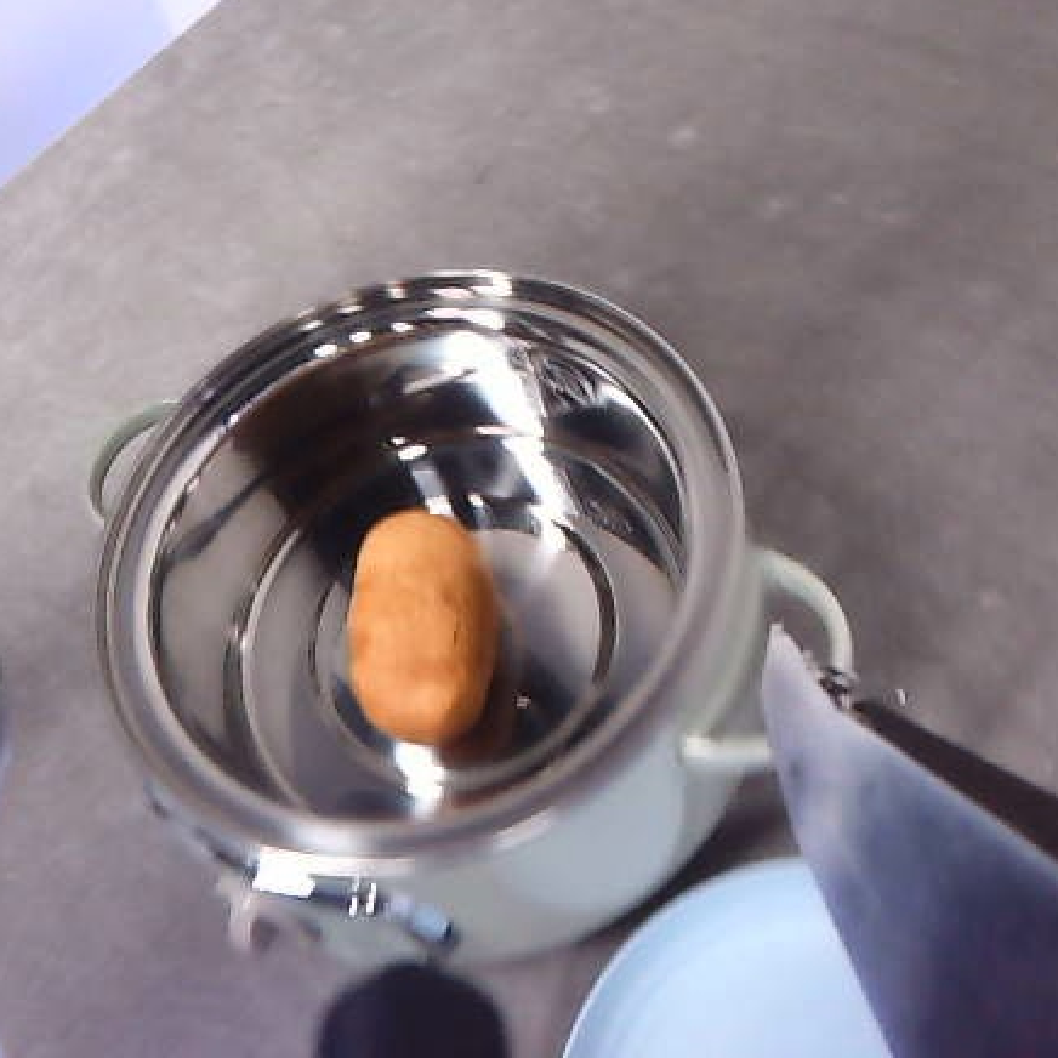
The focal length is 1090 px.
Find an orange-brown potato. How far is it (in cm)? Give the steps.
Pixel: (423, 624)
Opposite edges: (423, 508), (423, 746)
Span in pixels = 746 - 508 = 238 px
Real span ≈ 9.0 cm
Depth = focal length * real span / span in pixels = 1090 * 9.0 / 238 = 41.2 cm
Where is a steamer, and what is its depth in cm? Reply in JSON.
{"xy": [122, 598], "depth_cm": 41.1}
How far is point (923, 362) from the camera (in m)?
0.519
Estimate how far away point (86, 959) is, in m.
0.480
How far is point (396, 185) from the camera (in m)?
0.702
